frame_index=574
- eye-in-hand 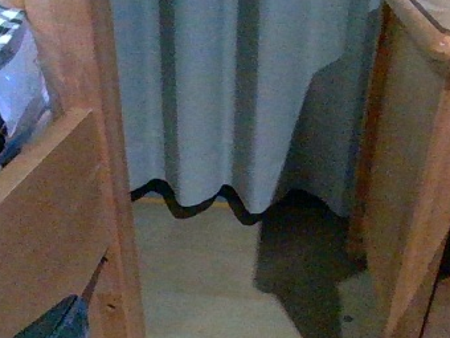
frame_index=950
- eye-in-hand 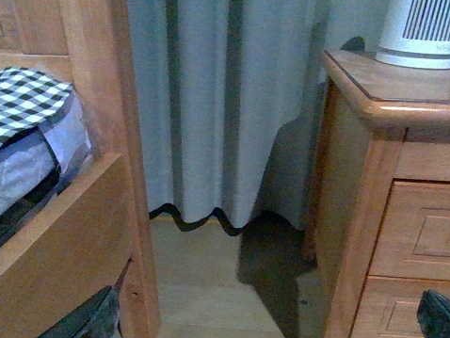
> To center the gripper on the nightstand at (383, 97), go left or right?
right
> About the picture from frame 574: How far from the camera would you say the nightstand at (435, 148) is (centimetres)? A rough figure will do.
43
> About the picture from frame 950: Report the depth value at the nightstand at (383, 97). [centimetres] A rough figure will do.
39
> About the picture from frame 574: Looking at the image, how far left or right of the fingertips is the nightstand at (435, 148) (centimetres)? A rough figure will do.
15 to the right
